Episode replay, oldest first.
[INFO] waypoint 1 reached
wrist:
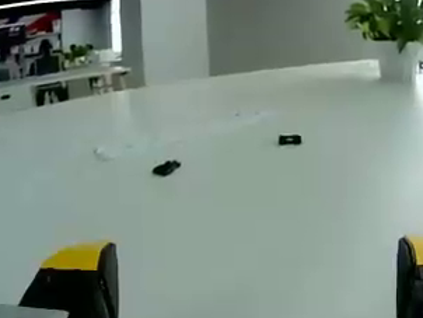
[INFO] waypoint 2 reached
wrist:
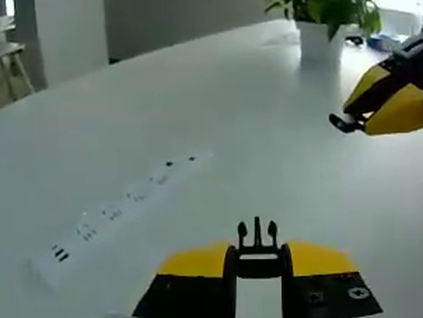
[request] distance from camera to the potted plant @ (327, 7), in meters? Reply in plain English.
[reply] It's about 0.65 m away.
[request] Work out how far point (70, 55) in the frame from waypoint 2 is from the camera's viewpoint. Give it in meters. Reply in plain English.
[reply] Depth: 2.26 m.
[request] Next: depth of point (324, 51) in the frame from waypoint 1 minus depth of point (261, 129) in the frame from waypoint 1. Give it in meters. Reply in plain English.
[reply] 2.07 m more distance.
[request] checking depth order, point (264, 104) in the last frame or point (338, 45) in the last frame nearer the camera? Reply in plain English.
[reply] Closer: point (264, 104) in the last frame
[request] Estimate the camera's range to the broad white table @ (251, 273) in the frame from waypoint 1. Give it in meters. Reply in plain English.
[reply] About 0.16 m from the camera.
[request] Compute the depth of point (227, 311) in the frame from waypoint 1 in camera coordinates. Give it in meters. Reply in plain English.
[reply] It's roughly 0.14 m from the lens.
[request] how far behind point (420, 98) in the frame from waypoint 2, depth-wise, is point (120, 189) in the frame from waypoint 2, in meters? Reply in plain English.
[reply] 0.23 m, approximately.
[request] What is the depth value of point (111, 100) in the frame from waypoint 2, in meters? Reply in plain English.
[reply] 0.64 m or so.
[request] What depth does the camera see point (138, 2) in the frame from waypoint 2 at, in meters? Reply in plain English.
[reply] Its depth is about 2.96 m.
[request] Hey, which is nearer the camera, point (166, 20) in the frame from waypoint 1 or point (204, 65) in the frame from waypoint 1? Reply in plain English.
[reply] Closer: point (166, 20) in the frame from waypoint 1
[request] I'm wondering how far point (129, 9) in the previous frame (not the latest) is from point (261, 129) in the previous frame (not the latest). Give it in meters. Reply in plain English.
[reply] About 2.62 m.
